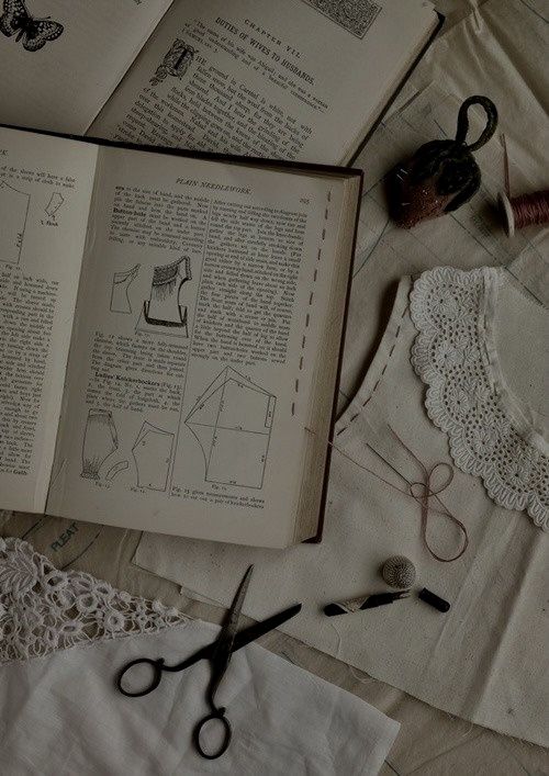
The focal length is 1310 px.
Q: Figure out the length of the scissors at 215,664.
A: 10.8 centimeters, roughly.
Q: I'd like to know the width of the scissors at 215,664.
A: It measures about 5.1 centimeters.
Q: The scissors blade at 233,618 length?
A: Maybe 5.7 centimeters.
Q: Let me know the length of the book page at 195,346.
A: I'd say 21.7 centimeters.
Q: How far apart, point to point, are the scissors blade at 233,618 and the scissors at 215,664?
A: The distance is about 2.9 centimeters.
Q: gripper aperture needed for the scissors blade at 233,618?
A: Around 0.7 centimeters across.
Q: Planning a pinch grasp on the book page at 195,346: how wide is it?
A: Somewhere near 14.1 centimeters.
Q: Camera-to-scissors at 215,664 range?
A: Looks like 78.0 centimeters.
